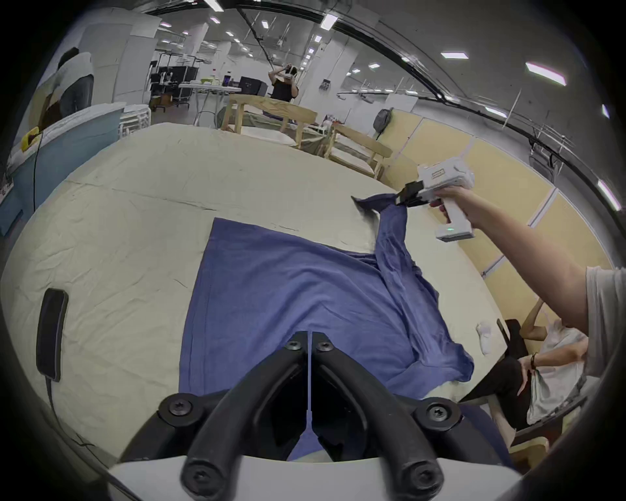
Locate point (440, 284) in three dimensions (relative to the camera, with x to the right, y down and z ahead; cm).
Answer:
(44.0, 11.5, 54.0)

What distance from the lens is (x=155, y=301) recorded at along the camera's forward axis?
192mm

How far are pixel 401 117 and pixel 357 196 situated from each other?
2732mm

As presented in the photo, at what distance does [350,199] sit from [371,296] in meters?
0.438

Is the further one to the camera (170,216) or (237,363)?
(170,216)

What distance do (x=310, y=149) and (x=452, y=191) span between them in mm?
1801

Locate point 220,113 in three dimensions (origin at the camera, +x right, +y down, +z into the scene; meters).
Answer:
(-0.942, -1.408, 1.407)

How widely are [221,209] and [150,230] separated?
160 mm

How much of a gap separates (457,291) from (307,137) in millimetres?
1896

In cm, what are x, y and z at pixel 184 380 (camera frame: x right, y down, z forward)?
(-15.4, 15.4, 15.1)

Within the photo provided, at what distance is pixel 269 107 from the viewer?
78.8 centimetres

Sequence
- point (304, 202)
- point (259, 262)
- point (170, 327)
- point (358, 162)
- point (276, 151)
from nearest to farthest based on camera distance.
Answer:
point (170, 327) → point (259, 262) → point (304, 202) → point (276, 151) → point (358, 162)

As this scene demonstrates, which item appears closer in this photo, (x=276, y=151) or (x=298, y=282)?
(x=298, y=282)

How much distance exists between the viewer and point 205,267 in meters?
0.265

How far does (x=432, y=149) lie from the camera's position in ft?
5.571

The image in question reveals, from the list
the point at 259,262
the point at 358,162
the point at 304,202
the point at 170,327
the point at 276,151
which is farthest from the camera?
the point at 358,162

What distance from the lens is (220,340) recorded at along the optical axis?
8.09 inches

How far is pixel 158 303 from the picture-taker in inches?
7.63

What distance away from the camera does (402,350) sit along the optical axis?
11.39 inches

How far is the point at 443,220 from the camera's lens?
149.3 centimetres

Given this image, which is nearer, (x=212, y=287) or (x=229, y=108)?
(x=212, y=287)

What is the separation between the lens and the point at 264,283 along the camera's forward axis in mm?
294

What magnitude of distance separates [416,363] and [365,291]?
17.8 centimetres
